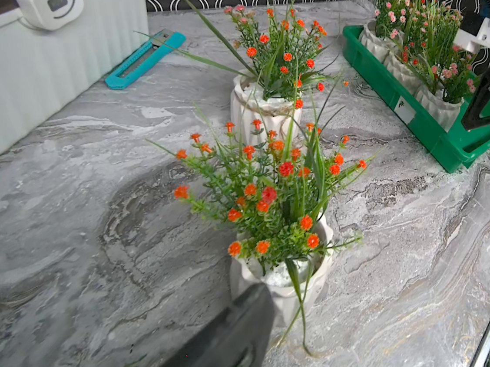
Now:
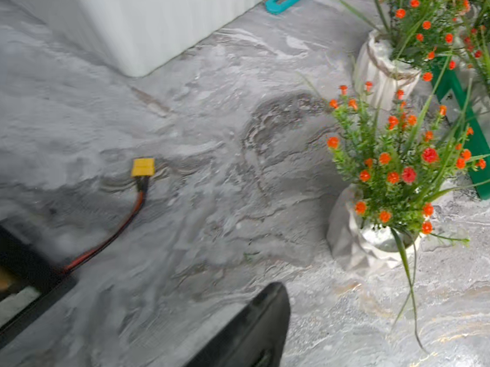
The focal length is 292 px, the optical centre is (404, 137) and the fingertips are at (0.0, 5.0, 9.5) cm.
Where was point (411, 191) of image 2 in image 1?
[290, 212]
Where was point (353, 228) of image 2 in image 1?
[247, 277]
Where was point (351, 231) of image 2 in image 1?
[246, 281]
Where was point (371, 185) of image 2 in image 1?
[249, 223]
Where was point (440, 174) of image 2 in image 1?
[316, 185]
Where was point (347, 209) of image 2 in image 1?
[238, 260]
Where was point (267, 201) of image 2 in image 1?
[148, 293]
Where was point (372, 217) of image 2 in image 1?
[253, 254]
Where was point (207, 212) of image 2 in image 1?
[62, 338]
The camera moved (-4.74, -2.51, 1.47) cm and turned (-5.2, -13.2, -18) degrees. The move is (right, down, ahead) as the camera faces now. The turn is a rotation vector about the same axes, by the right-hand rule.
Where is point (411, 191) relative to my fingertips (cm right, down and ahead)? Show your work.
Match in image 1: (290, 212)
Lens distortion: small
With the camera's turn undone = (290, 212) rotated by (5.2, 13.2, 18) degrees = (350, 155)
Shift in x = 350 - 411 = -61 px
Pixels from centre = 350 - 404 = -54 px
Depth = (focal length · move right - pixels from centre · move ahead) / shift = (292 · (-4.74) - (-54) · 1.47) / (-61) = (-1384.08 - (-79.38)) / (-61) = -1304.7 / (-61) = 21.4 cm
Right of the camera ≈ 0.6 cm
Down from the camera ≈ 3.7 cm
Offset = (right, down, depth) - fingertips = (0.6, 3.7, 21.4) - (0.0, 5.0, 9.5) = (0.6, -1.3, 11.9) cm
Between the fingers? no
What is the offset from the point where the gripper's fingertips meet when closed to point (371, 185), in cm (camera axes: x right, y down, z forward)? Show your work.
Match in image 1: (249, 223)
Lens distortion: small
With the camera's turn undone = (249, 223) rotated by (5.2, 13.2, 18) degrees = (315, 152)
Shift in x = 315 - 371 = -56 px
Pixels from centre = 315 - 404 = -89 px
Depth = (focal length · move right - pixels from centre · move ahead) / shift = (292 · (-4.74) - (-89) · 1.47) / (-56) = (-1384.08 - (-130.83)) / (-56) = -1253.25 / (-56) = 22.4 cm
Right of the camera ≈ -2.5 cm
Down from the camera ≈ 3.4 cm
Offset = (right, down, depth) - fingertips = (-2.5, 3.4, 22.4) - (0.0, 5.0, 9.5) = (-2.5, -1.6, 12.9) cm
Between the fingers? no
